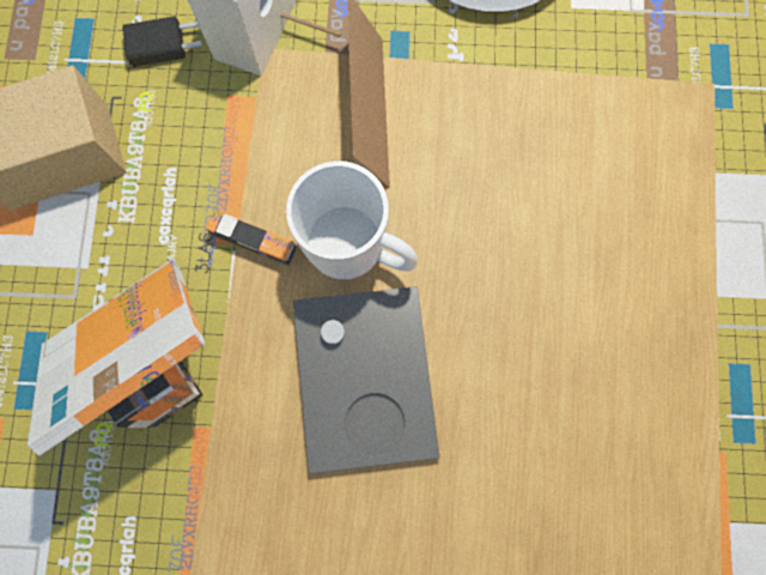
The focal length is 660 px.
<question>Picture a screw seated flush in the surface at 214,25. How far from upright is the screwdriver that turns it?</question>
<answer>90 degrees.</answer>
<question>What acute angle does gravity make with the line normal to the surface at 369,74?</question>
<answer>68 degrees.</answer>
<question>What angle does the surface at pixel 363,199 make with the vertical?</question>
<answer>4 degrees.</answer>
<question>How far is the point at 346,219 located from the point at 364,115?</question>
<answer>3.3 inches.</answer>
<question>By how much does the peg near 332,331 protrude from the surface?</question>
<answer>0.4 inches.</answer>
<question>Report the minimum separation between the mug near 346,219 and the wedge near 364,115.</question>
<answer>0.5 inches.</answer>
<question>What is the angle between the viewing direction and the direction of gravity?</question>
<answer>12 degrees.</answer>
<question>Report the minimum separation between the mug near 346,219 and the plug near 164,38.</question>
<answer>7.2 inches.</answer>
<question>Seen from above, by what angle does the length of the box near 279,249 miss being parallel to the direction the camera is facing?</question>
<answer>68 degrees.</answer>
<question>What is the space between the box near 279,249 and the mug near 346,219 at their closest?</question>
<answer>0.3 inches.</answer>
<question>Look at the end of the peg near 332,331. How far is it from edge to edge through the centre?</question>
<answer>0.7 inches.</answer>
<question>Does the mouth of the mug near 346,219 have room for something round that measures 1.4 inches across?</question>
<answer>Yes.</answer>
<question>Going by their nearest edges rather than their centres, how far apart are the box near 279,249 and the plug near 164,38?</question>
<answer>5.8 inches.</answer>
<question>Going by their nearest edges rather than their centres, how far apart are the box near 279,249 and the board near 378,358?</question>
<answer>1.2 inches.</answer>
